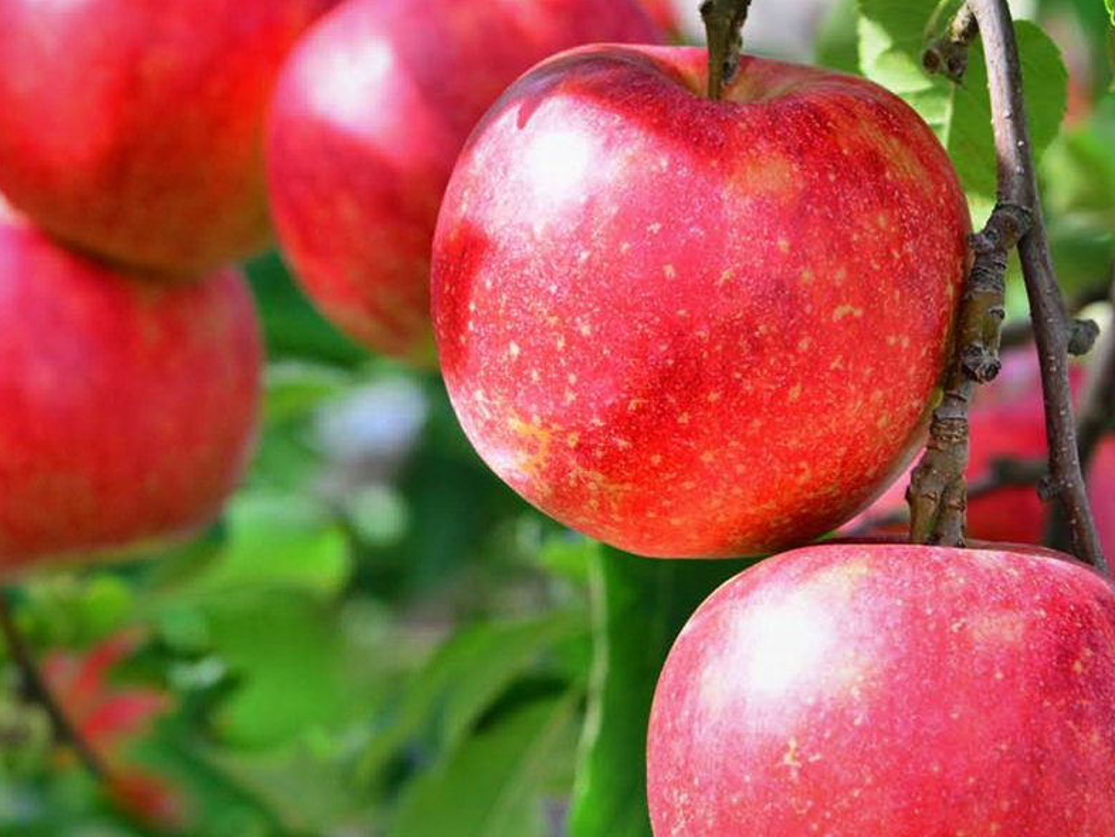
the red apple at [698, 297] aperture needed: 3 inches.
lens-to-red apple at [698, 297] distance: 20 inches.
